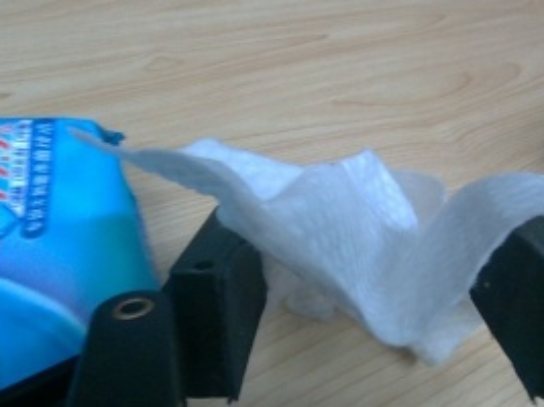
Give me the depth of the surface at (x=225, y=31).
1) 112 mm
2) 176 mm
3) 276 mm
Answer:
3) 276 mm
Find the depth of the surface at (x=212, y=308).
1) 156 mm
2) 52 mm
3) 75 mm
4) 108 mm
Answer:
3) 75 mm
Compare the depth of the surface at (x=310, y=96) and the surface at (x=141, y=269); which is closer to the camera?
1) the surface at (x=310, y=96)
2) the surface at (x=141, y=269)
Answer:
2) the surface at (x=141, y=269)
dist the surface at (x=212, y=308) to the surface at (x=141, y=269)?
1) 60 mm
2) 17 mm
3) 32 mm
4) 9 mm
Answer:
1) 60 mm
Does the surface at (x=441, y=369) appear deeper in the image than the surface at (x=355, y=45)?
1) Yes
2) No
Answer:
2) No
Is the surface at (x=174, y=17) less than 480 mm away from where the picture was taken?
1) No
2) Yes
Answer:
2) Yes
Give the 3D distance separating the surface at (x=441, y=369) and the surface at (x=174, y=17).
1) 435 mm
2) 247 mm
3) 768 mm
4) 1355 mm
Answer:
2) 247 mm
